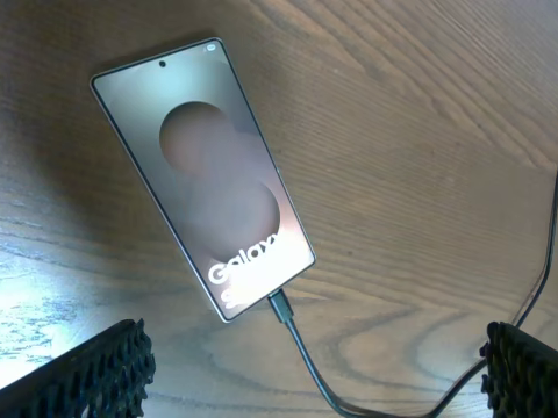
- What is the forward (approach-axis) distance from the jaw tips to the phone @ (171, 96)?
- Approx. 5.9 in.
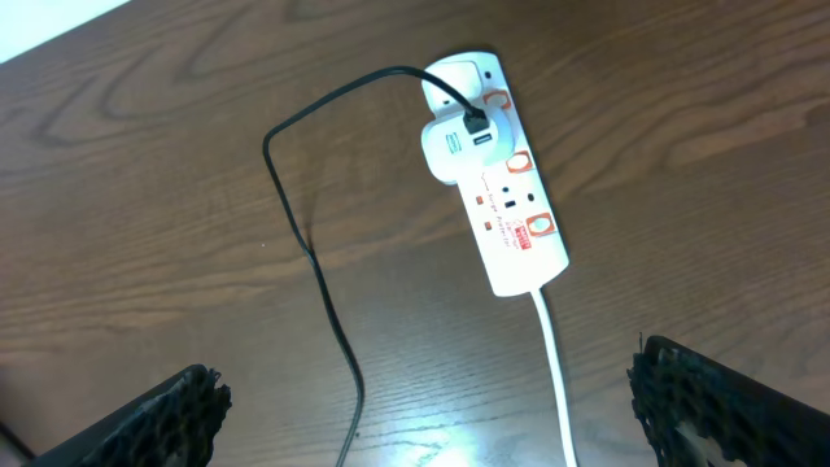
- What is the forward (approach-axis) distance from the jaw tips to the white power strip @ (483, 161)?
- Approx. 9.3 in.
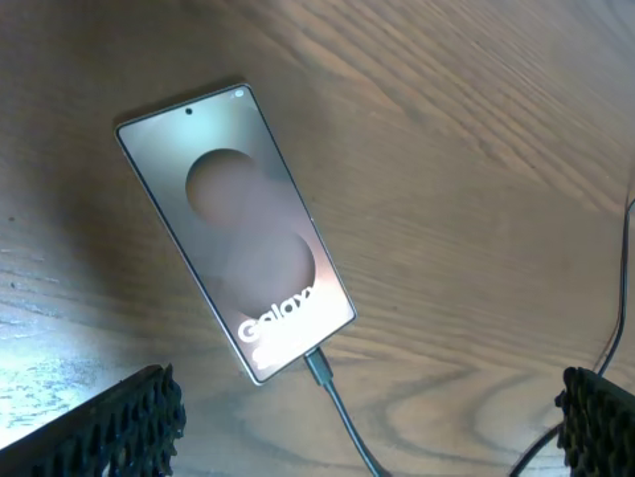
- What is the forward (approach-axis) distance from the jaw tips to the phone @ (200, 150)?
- Approx. 6.5 in.
